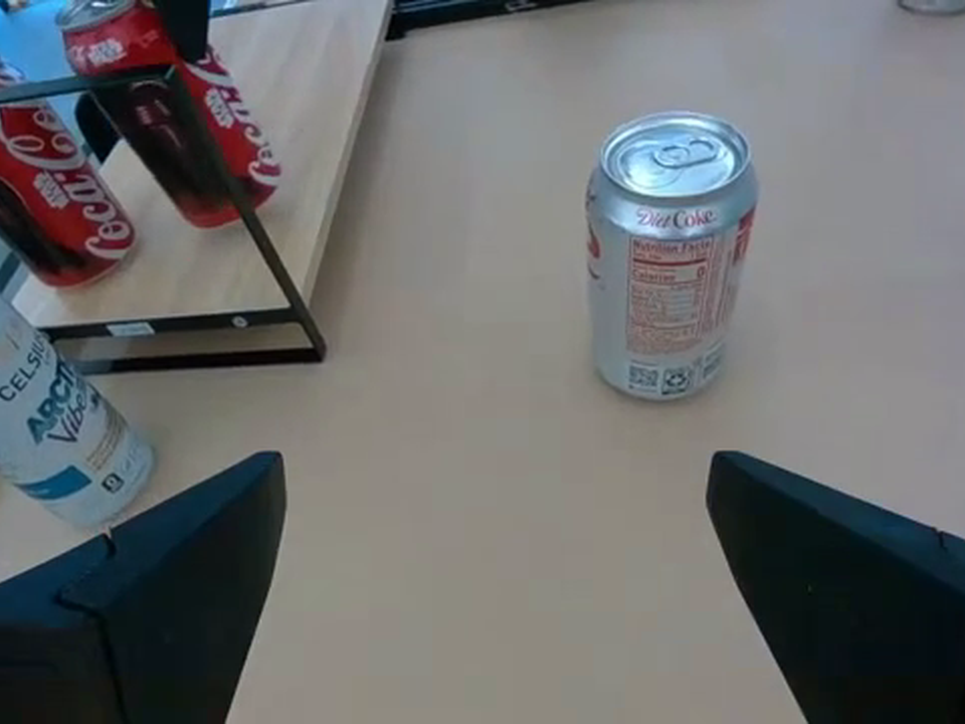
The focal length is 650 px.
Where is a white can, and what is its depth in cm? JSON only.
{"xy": [670, 200], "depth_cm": 23.5}
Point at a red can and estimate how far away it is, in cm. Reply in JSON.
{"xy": [5, 151], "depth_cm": 32.8}
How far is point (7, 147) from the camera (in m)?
0.33
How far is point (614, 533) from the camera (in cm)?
28.4
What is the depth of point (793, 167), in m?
0.41
